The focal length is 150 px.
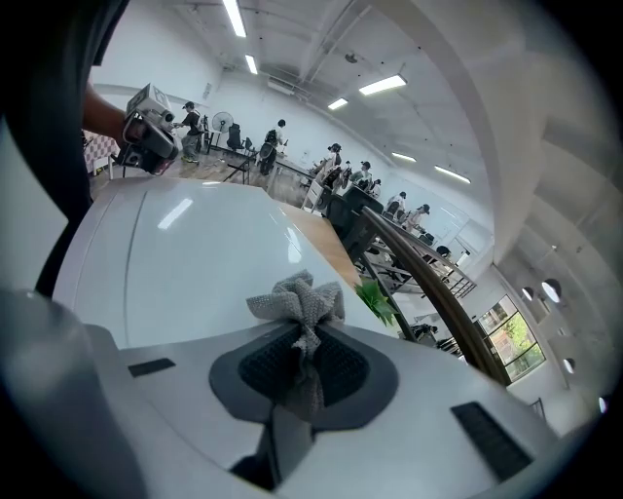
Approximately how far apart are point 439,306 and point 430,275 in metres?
0.138

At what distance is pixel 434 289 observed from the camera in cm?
49.2

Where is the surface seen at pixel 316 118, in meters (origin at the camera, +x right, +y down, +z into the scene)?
(0.224, -4.598, 4.220)

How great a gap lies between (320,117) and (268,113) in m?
1.842

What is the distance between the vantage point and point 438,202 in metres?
3.819

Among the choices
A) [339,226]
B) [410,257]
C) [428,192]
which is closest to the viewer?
[410,257]

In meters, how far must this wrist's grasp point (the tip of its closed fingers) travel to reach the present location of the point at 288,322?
0.012

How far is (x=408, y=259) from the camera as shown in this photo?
62.8 centimetres

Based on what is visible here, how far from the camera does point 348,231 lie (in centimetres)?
115.1

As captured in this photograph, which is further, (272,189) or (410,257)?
(272,189)

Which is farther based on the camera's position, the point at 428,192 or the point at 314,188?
the point at 428,192

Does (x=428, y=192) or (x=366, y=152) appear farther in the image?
(x=366, y=152)

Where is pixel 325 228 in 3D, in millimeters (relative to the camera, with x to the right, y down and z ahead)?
(104, -135, 1005)

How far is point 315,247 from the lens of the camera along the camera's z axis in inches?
29.92

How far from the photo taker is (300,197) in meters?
3.975

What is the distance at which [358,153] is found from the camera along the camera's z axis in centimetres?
503.9

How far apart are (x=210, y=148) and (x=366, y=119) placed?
18.588 ft

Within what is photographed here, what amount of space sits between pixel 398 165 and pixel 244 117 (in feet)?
19.754

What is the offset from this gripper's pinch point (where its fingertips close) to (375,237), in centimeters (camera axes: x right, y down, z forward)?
(40.6, -11.9, 75.6)

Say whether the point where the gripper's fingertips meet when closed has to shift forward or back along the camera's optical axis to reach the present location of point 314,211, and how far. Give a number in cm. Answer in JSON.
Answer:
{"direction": "forward", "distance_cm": 169.2}

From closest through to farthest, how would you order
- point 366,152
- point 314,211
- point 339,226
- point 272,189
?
1. point 339,226
2. point 314,211
3. point 272,189
4. point 366,152

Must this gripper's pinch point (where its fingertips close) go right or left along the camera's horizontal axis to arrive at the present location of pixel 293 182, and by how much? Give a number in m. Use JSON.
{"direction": "left", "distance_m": 0.600}

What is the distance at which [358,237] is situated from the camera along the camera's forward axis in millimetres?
1043

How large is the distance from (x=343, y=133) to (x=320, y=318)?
6340 millimetres

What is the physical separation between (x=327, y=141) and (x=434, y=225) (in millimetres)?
4754

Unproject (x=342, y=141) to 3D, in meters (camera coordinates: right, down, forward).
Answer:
(1.188, -3.992, 4.765)

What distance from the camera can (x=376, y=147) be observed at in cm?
488.0
